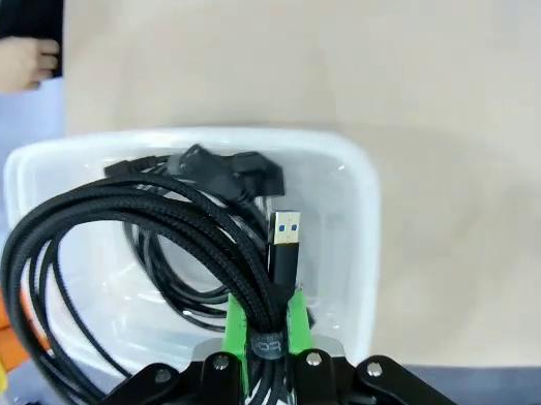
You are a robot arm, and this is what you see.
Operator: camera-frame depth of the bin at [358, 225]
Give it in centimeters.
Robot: Approximately 21.3cm.
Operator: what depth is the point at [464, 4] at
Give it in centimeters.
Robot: Approximately 25.2cm.
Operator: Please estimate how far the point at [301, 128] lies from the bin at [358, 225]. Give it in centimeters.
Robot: Approximately 13.4cm.
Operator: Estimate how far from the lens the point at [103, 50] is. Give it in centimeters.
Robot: Approximately 36.6cm.
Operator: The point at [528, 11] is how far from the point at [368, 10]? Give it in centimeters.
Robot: Approximately 14.2cm.
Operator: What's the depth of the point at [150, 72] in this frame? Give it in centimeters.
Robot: Approximately 35.4cm.
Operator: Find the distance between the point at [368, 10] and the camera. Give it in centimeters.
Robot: Approximately 27.9cm.
